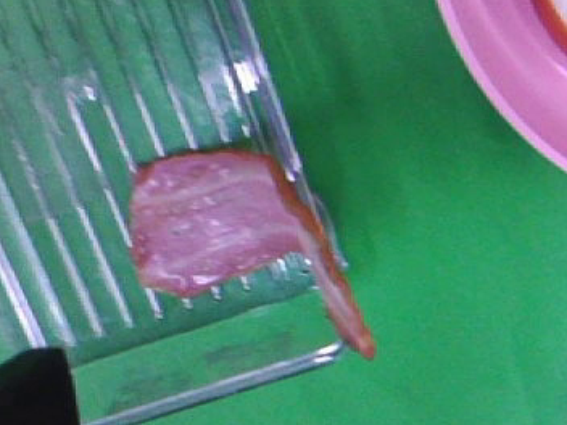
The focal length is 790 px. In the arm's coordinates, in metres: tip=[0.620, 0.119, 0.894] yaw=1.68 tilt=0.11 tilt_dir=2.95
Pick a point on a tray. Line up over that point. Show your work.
Tray: pixel (68, 31)
Where the gripper would land: (373, 162)
Offset right in the picture ≈ -0.102 m
Offset up in the picture ≈ 0.042 m
Picture right, in the arm's axes = (cos(yaw), sin(yaw)) = (cos(1.68), sin(1.68)) = (-0.109, 0.994)
Picture up, in the arm's axes = (-sin(yaw), cos(yaw)) = (-0.994, -0.109)
Move = offset right · picture right + offset up · picture up = -0.102 · (-0.109, 0.994) + 0.042 · (-0.994, -0.109) = (-0.031, -0.106) m
Goal = tip + move = (0.620, 0.119) + (-0.031, -0.106) = (0.589, 0.013) m
Distance to move = √((-0.031)² + (-0.106)²) = 0.110 m
Lined up before the move (within 0.02 m)? 0.110 ≥ 0.02, so no
